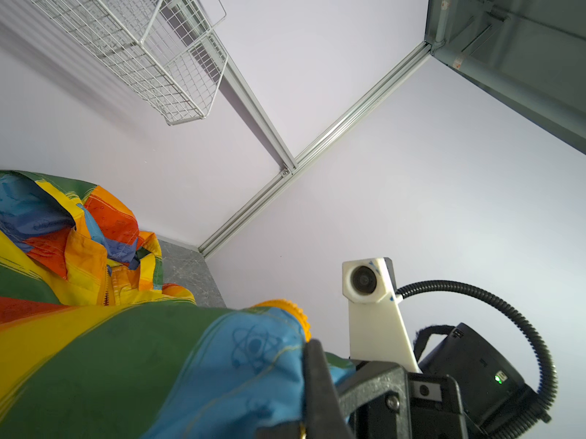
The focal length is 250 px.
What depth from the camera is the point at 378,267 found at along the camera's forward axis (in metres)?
0.18

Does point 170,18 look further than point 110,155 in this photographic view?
No

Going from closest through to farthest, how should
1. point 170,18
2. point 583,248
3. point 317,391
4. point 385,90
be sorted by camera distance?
point 317,391, point 170,18, point 583,248, point 385,90

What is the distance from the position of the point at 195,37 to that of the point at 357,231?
559 mm

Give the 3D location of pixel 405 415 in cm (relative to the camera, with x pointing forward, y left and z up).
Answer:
(14.2, -6.5, -10.5)

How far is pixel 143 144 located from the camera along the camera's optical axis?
1.687 ft

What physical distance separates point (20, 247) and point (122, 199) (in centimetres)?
25.0

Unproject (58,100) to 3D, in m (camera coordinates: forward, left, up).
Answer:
(0.392, 0.368, 0.175)

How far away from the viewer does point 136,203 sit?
591mm

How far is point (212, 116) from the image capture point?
560mm

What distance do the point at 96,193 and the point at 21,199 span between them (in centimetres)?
9.1

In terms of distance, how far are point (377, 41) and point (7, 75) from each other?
30.19 inches

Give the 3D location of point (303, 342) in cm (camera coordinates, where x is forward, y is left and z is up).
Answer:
(7.7, -0.3, -3.6)

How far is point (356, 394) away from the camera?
0.424 feet

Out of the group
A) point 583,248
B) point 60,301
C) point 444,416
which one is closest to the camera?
point 444,416

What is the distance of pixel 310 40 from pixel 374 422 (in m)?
0.65

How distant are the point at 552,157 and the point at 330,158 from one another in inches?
22.34

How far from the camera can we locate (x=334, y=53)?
62.7 cm

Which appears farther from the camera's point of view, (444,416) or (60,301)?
(60,301)

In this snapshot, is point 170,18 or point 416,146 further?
point 416,146

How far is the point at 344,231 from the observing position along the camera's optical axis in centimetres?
72.3

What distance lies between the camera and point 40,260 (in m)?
0.32

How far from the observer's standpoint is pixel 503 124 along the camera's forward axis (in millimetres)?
672
